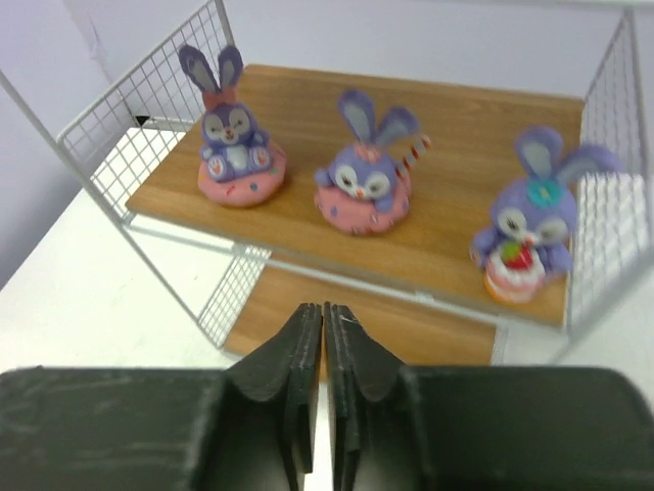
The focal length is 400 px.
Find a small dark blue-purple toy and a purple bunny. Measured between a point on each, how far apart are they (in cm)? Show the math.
Small dark blue-purple toy: at (521, 251), depth: about 19.1 cm
Purple bunny: at (364, 173), depth: about 20.6 cm
Gap in the image plane: about 8.4 cm
Depth gap = 20.6 - 19.1 = 1.5 cm
Total distance = sqrt(gap in the image plane^2 + depth gap^2) = sqrt(8.4^2 + 1.5^2) = 8.5 cm
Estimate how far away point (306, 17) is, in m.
0.547
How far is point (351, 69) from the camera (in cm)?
58.9
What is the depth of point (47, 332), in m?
0.519
